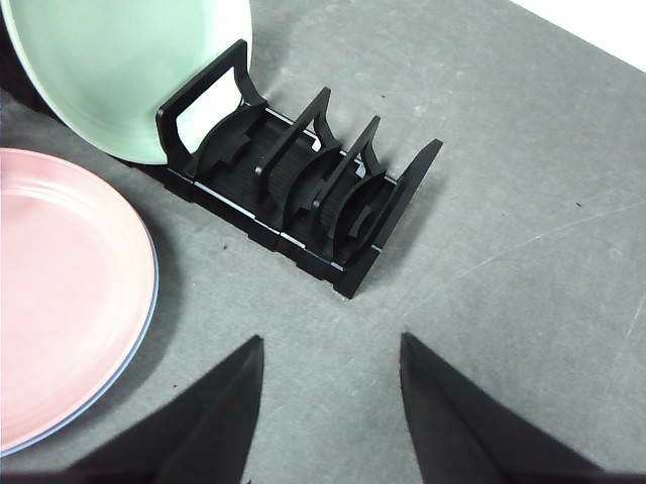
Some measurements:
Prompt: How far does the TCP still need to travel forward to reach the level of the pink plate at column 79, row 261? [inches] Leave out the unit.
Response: 7.2

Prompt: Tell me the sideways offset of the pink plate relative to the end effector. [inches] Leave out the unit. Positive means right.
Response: -6.8

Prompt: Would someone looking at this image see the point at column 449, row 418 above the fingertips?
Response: no

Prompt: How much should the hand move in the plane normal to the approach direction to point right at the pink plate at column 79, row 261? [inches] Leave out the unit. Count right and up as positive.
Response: (-6.8, -2.1)

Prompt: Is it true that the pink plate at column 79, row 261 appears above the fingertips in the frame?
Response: yes

